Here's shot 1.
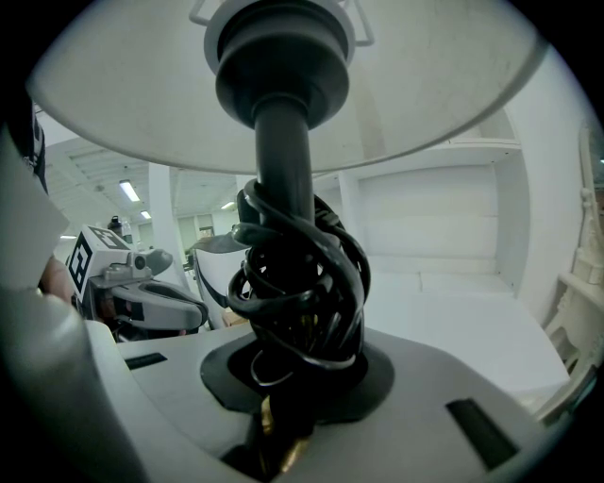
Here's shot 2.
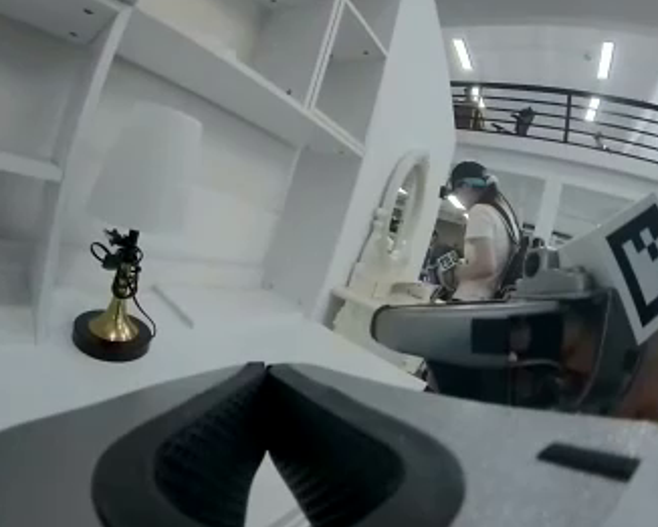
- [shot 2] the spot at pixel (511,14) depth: 3166 mm.
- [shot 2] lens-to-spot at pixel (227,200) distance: 799 mm.
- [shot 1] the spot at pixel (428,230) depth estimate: 543 mm.
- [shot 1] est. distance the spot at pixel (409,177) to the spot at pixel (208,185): 4103 mm.
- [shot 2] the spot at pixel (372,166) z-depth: 1399 mm.
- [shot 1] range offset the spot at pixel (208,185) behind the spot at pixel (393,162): 2706 mm.
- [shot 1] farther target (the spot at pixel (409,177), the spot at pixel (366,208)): The spot at pixel (366,208).
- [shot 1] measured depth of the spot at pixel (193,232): 4103 mm.
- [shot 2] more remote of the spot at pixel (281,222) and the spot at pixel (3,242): The spot at pixel (281,222).
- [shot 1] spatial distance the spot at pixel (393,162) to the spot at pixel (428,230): 364 mm.
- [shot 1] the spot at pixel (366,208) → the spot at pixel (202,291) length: 1232 mm.
